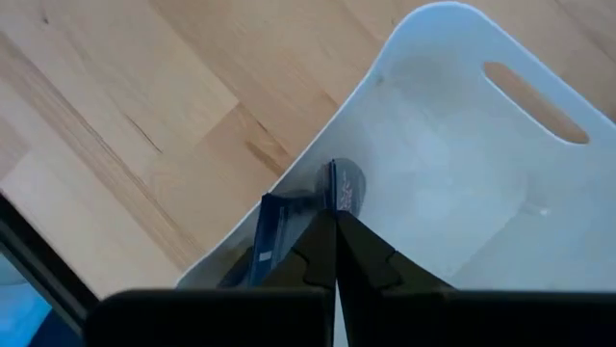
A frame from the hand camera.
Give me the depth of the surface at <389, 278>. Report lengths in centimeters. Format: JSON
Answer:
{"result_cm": 6.2}
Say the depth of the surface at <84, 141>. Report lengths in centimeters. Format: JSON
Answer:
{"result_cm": 23.1}
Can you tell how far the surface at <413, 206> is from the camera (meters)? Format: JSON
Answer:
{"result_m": 0.209}
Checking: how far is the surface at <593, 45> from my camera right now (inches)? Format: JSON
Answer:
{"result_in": 7.5}
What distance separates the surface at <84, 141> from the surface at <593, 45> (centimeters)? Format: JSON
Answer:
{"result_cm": 34.9}
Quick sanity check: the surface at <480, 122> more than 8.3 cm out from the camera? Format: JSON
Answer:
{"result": true}
